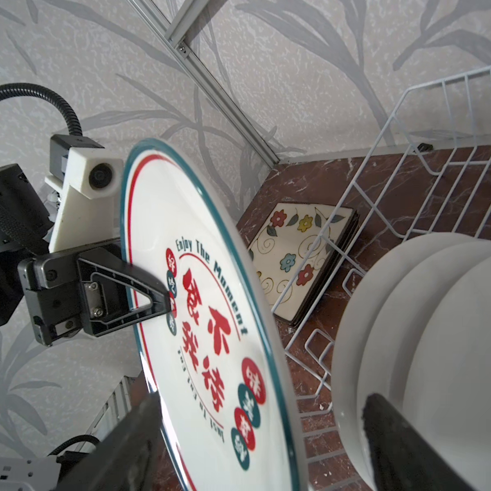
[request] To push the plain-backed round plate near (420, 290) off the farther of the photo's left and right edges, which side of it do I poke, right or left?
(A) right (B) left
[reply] (A) right
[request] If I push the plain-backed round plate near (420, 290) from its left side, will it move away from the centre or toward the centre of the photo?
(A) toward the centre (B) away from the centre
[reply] (B) away from the centre
